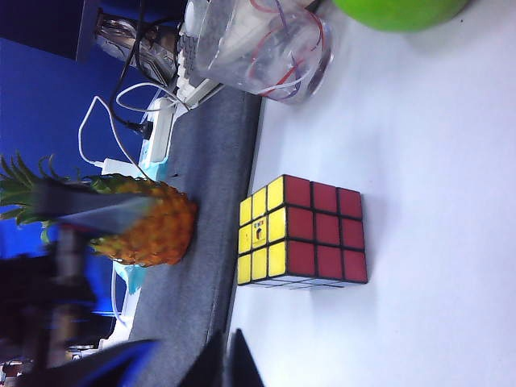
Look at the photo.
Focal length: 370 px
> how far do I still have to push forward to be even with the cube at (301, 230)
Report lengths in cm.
10.3 centimetres
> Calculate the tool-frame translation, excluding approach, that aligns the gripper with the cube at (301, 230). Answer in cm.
Right: 2.9 centimetres / down: 4.5 centimetres
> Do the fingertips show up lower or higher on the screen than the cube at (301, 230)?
Lower
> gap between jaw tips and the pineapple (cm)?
33.8 centimetres
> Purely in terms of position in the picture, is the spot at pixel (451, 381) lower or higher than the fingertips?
Lower
